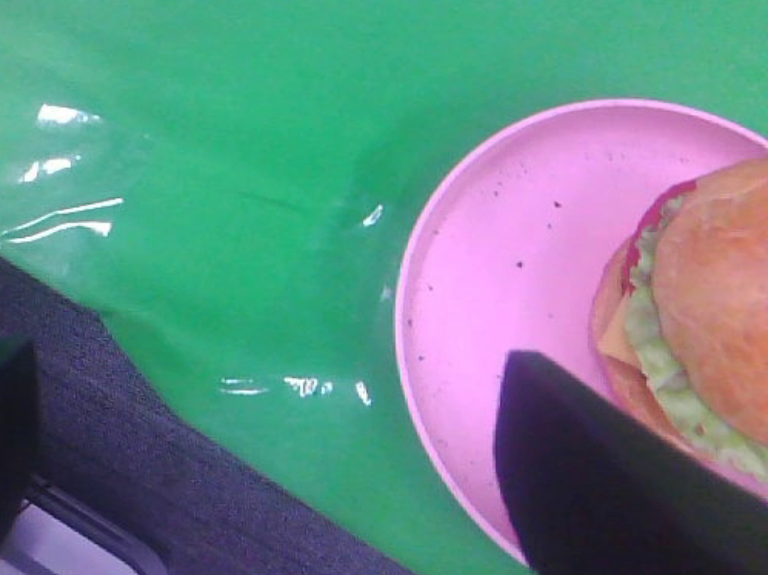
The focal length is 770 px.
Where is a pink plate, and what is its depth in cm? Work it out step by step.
Position in the image: (507, 257)
Endpoints: (431, 459), (643, 100)
Size in the image = √((643 − 431)² + (459 − 100)²) = 417 px
Real size ≈ 18.1 cm
Distance = focal length × real size / size in the image = 770 × 18.1 / 417 = 33.4 cm
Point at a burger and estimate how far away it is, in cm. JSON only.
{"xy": [707, 319], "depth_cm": 26.5}
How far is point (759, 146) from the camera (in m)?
0.335
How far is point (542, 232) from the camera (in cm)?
35.6
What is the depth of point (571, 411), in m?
0.099
